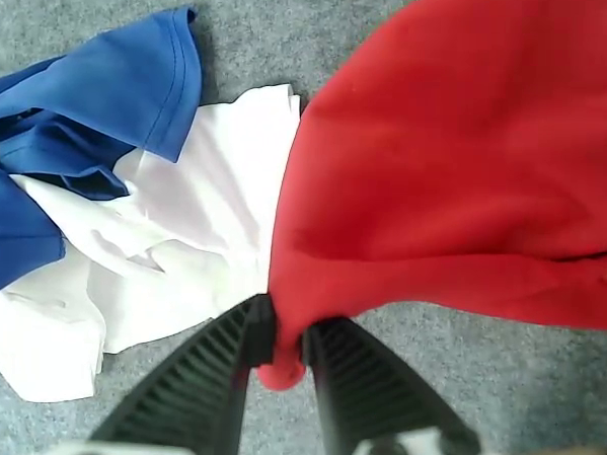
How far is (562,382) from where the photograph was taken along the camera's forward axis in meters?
0.241

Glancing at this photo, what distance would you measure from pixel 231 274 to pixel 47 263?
0.087 m

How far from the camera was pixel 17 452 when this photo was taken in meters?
0.331

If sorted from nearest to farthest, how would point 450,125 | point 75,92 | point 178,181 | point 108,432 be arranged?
point 108,432 → point 450,125 → point 75,92 → point 178,181

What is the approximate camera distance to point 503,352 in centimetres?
24.6

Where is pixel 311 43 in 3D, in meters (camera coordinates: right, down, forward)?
(0.004, -0.101, 0.251)

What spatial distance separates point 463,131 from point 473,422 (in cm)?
16.4

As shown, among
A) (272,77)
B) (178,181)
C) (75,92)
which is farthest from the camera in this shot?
(272,77)

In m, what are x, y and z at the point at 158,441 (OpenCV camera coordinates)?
(-0.024, 0.036, 0.078)

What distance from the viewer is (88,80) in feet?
0.714

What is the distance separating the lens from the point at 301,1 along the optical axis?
0.249 metres

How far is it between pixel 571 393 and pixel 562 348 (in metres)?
0.025

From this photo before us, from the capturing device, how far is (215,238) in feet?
0.791

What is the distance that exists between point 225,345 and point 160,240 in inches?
4.79

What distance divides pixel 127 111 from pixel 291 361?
5.88 inches

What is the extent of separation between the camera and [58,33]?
11.25 inches

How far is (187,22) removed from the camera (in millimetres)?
246

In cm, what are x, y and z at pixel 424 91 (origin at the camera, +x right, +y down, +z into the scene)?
(4.7, -5.3, 18.0)

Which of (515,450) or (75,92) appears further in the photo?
(515,450)

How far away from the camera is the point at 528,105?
185 millimetres

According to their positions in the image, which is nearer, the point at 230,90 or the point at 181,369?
the point at 181,369

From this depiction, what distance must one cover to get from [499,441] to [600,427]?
0.052 meters

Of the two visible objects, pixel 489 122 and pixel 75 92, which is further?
pixel 75 92
